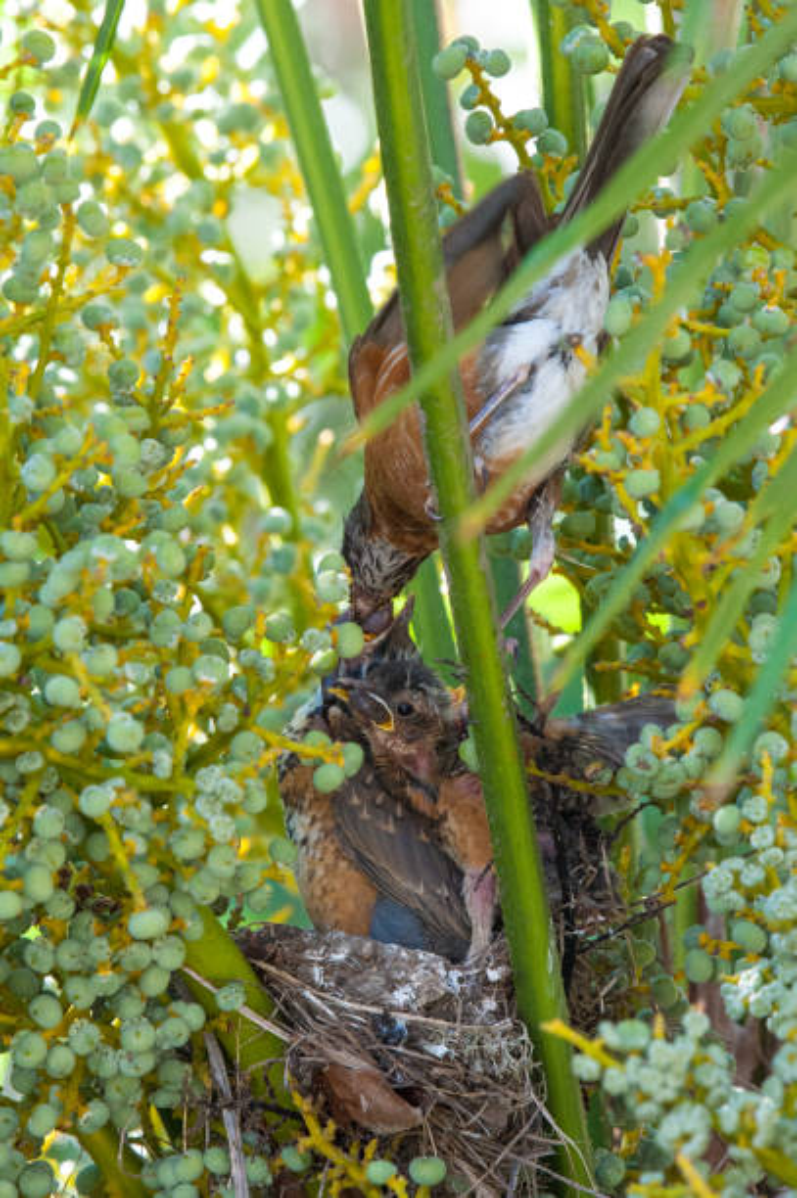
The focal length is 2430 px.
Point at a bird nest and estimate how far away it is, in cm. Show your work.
Location: (418, 1050)
Opposite edges: (237, 940), (559, 1136)
Apparent size = √((559 − 237)² + (1136 − 940)²) = 377 px
True size ≈ 14.5 cm
Depth = focal length × true size / apparent size = 2430 × 14.5 / 377 = 93.5 cm
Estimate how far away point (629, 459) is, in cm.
80.1
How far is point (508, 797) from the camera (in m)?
0.797
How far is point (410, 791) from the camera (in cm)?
114.0
